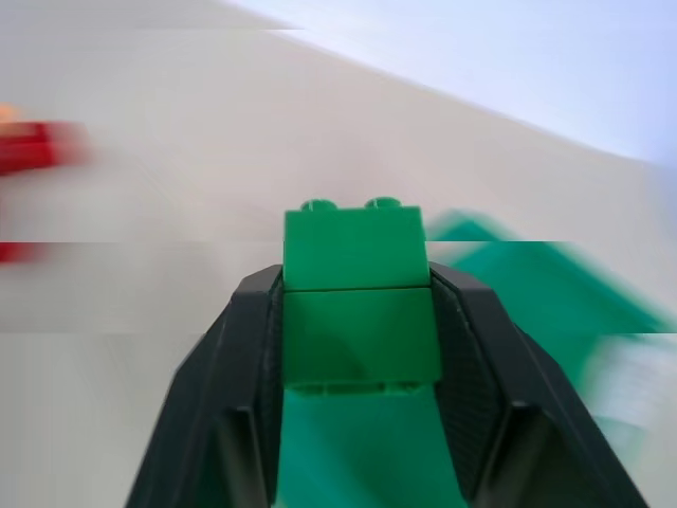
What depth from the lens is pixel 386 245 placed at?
92 mm

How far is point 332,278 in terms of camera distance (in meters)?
0.09

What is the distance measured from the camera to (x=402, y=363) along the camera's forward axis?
81mm

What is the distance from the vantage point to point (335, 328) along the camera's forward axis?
0.276ft

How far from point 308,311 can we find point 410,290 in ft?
0.07

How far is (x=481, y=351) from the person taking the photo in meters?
0.06

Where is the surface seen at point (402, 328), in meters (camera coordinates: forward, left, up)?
(0.083, -0.014, -0.015)

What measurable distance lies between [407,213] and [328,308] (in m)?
0.03

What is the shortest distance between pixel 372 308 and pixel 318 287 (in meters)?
0.01

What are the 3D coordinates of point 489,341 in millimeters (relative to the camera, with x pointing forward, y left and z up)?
(63, -24, -13)

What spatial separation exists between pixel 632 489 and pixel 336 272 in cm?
5.8

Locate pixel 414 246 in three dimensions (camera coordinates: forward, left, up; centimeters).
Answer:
(9.2, -1.8, 0.1)

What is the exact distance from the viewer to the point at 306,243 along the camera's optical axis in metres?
0.09

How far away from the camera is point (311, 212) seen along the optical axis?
9.6 centimetres

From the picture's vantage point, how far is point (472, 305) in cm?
7.1

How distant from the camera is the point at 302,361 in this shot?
82 mm

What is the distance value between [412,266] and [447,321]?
0.02m
